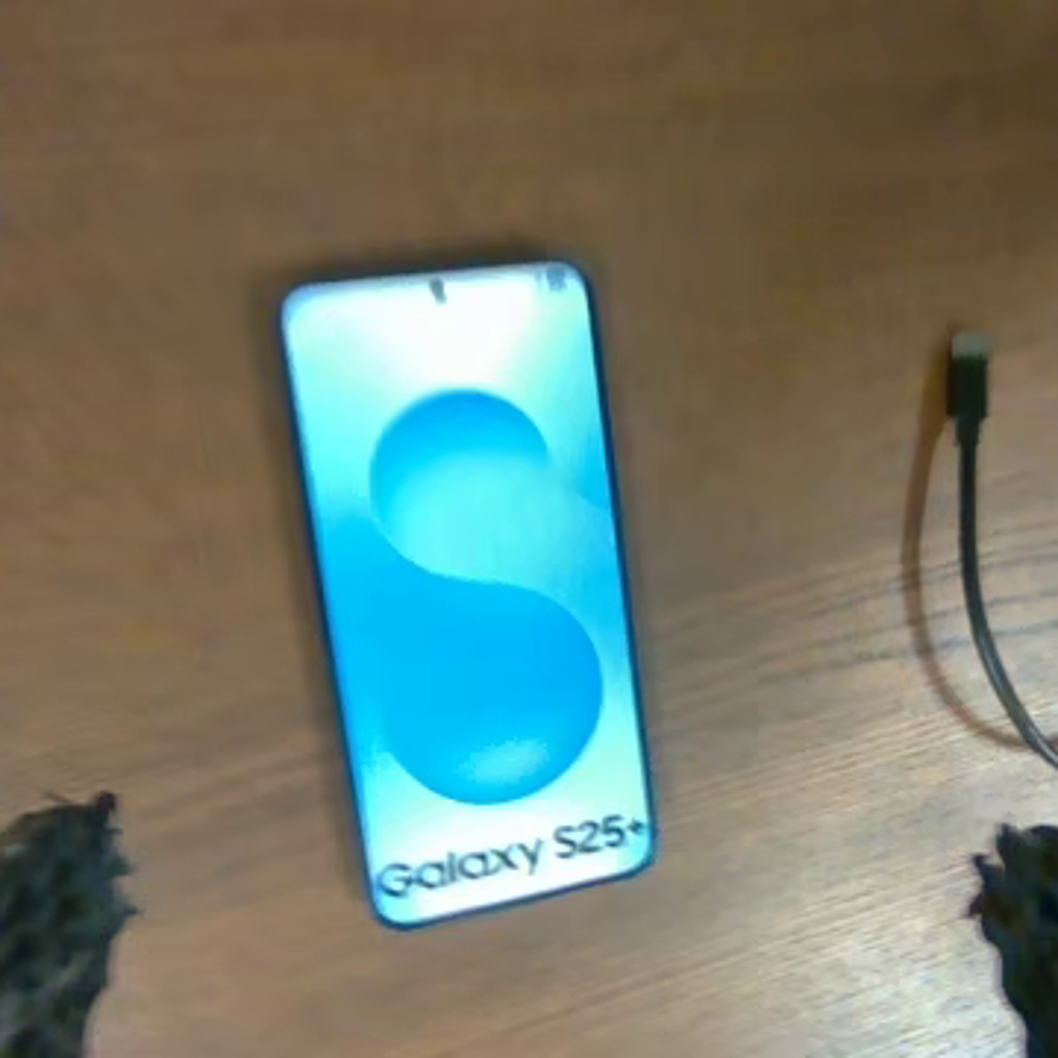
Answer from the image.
> Along the viewing direction, how far away is the phone? Measure in cm.
Estimated at 22.5 cm.
> Let's figure out how wide the phone is. Measure in cm.
It measures about 7.4 cm.
> How long is the phone at its longest point? Measure in cm.
around 15.7 cm
